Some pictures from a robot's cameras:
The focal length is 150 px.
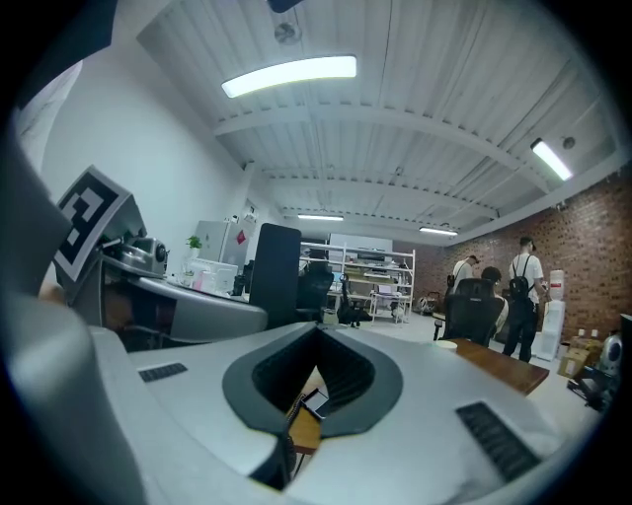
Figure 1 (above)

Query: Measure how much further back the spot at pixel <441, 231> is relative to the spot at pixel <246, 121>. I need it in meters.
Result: approximately 1.70m
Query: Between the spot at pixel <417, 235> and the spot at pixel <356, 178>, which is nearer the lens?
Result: the spot at pixel <356, 178>
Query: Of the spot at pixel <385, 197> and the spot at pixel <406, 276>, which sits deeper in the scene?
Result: the spot at pixel <406, 276>
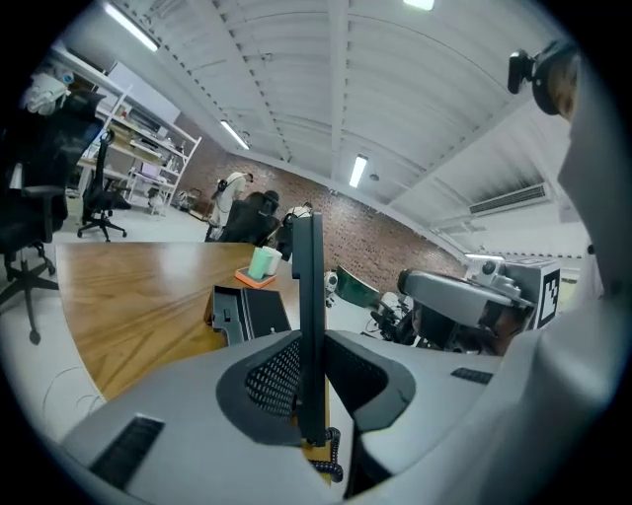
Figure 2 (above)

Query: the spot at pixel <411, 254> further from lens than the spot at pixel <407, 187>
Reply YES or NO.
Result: YES
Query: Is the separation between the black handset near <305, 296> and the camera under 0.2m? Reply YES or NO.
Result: YES
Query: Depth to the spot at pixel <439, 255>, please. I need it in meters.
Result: approximately 3.59m
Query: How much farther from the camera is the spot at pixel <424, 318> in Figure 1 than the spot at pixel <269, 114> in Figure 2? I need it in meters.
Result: 0.94m
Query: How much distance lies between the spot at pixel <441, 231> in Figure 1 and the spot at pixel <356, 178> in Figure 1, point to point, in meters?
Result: approximately 2.65m
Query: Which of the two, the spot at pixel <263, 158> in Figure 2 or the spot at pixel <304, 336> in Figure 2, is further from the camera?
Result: the spot at pixel <263, 158> in Figure 2
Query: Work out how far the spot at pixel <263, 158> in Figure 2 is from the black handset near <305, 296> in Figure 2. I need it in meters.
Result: approximately 4.87m
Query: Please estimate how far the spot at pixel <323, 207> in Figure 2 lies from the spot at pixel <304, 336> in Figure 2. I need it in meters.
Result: approximately 3.88m
